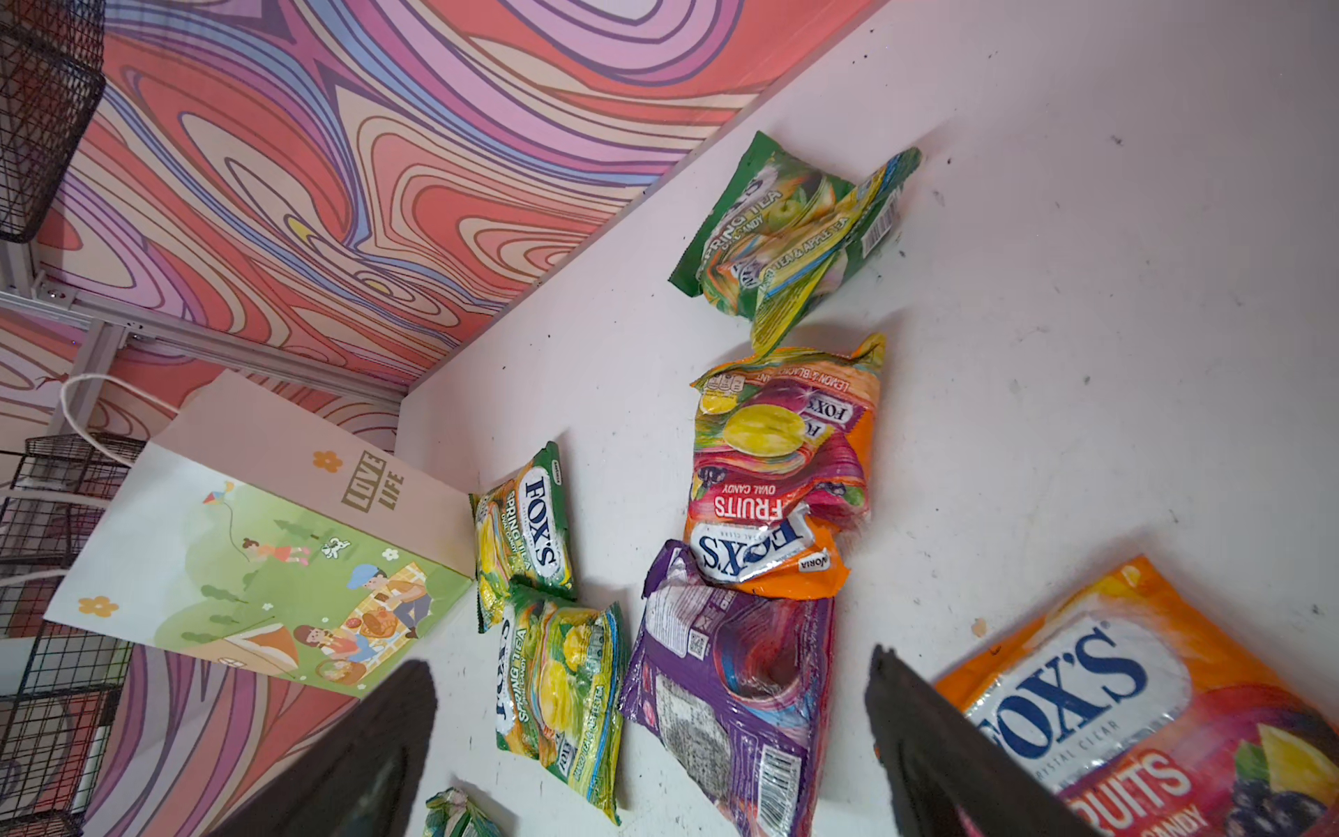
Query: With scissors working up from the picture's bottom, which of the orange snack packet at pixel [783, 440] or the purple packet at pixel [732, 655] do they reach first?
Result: The purple packet
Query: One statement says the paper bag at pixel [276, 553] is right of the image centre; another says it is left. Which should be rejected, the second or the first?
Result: The first
